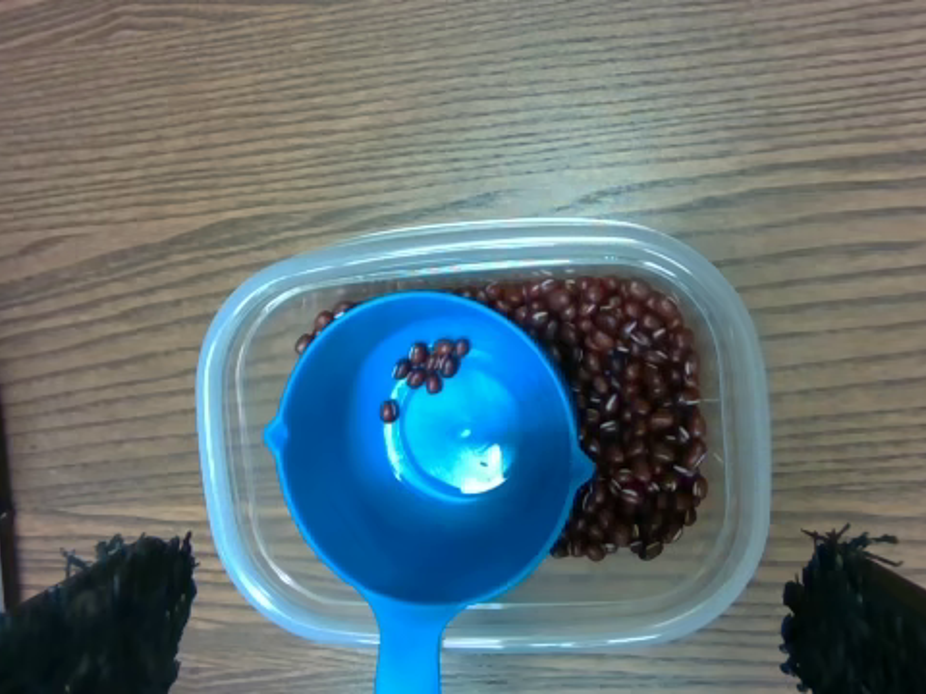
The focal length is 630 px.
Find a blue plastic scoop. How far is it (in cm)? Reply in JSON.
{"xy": [427, 494], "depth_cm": 22.0}
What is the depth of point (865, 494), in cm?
22.6
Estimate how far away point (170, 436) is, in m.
0.264
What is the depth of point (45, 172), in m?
0.264
